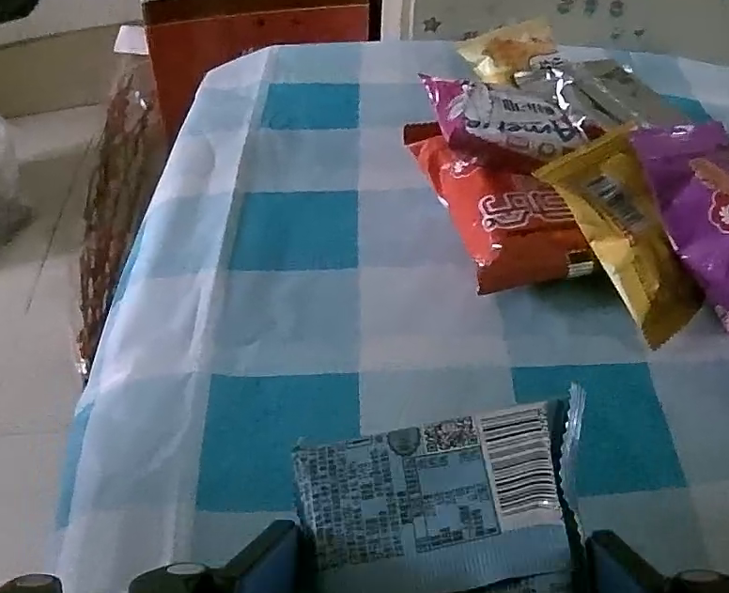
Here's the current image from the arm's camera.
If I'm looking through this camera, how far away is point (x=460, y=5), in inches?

16.8 in

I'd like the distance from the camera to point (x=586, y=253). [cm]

26.3 cm

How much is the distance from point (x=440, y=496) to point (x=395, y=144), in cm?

24.6 cm

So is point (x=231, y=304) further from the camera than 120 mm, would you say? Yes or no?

yes

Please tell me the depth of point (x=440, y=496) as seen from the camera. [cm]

14.1 cm

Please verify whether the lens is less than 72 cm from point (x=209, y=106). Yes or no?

yes

